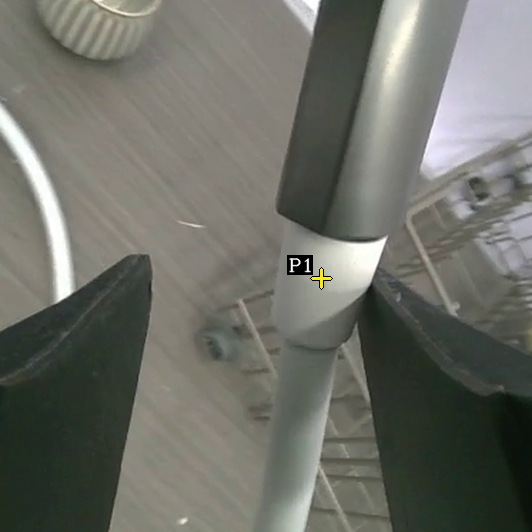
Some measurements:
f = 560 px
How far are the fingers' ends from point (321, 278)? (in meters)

Around 0.036 m, I'd say.

